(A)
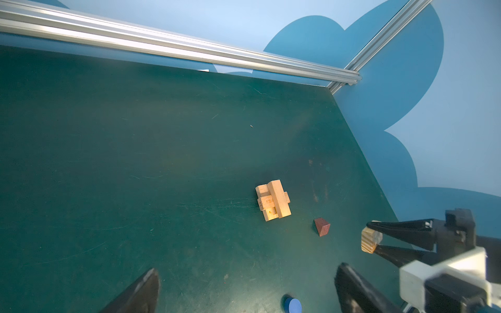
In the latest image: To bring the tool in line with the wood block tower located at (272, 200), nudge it right.
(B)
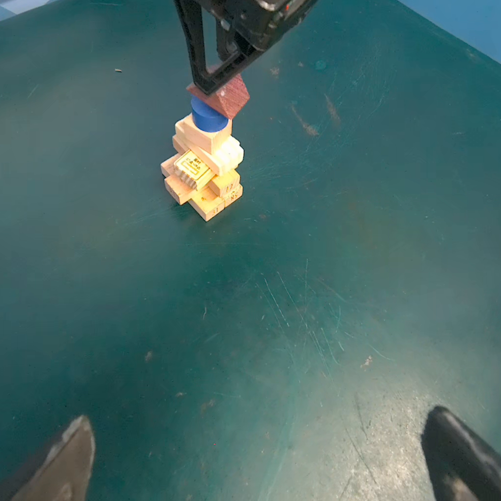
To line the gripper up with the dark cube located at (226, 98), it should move 18mm left and 64mm up.
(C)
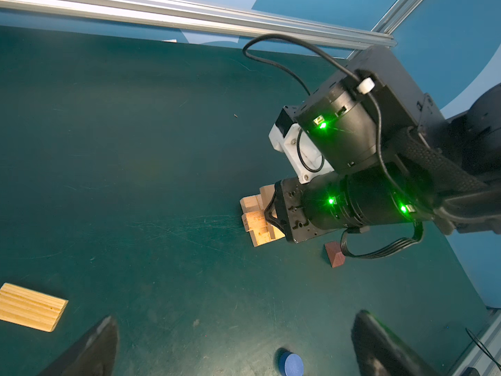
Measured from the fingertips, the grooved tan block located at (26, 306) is 261mm away.
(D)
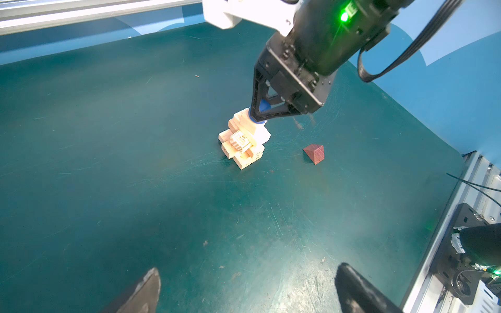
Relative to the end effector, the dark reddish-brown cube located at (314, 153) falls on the right.
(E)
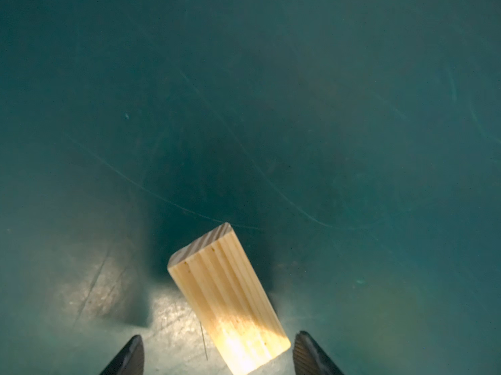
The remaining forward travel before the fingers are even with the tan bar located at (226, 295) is 7mm.
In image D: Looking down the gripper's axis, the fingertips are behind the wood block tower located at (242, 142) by 202mm.
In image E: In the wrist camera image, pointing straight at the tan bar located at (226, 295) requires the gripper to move up.
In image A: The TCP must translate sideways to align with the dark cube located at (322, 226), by 187mm right.
